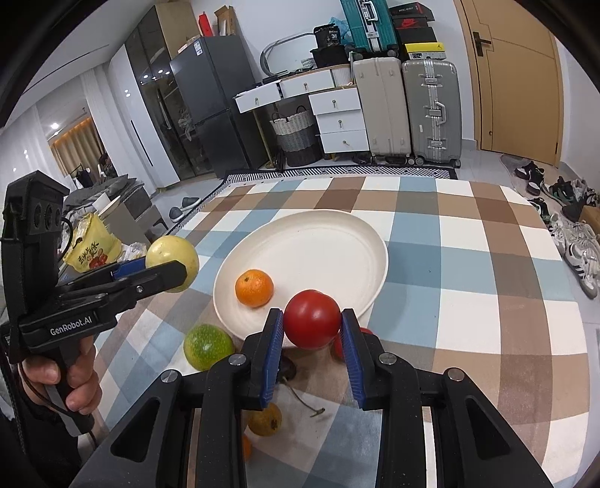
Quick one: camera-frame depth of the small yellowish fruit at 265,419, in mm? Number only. 151
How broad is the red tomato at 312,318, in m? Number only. 0.03
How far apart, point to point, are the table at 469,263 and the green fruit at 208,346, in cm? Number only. 31
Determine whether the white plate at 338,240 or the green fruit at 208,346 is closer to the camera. green fruit
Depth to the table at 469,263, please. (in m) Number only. 0.24
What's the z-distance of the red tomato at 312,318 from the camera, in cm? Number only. 12
